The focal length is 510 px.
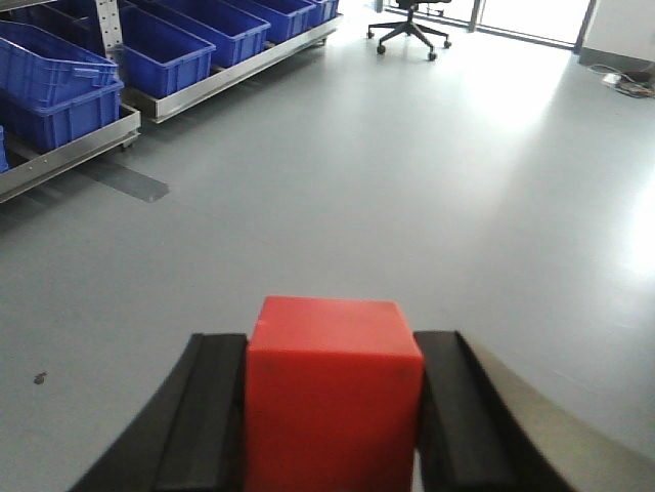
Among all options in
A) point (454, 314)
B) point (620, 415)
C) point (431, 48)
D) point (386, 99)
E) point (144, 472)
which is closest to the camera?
point (144, 472)

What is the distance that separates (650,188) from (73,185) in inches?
96.26

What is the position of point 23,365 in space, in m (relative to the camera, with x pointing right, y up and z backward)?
(-0.764, -0.345, -1.280)

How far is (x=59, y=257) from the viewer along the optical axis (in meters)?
1.60

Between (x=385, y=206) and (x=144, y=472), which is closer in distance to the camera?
(x=144, y=472)

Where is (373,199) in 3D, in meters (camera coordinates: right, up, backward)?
(0.187, 0.117, -2.023)

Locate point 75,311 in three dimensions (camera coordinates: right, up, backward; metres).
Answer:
(-0.708, -0.233, -1.432)

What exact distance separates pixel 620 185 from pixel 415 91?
1.25m

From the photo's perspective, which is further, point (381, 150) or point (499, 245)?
point (381, 150)

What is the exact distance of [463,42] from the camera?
154.57 inches

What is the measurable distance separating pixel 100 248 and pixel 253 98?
4.485 feet

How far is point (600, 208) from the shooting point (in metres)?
2.11

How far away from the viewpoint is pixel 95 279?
60.64 inches

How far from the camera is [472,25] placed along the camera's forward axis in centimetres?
414.9

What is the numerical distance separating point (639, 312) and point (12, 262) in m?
1.97

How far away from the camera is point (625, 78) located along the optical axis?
347.6 centimetres

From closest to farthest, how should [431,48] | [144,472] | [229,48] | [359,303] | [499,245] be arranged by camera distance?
[144,472]
[359,303]
[499,245]
[229,48]
[431,48]

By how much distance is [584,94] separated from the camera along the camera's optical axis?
3.18 metres

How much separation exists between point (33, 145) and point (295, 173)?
95.2 cm

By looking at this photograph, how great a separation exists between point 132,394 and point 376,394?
1288 millimetres

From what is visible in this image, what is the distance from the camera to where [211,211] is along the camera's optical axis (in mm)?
1863

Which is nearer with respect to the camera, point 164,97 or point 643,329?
point 643,329

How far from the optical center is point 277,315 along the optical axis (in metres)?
0.11
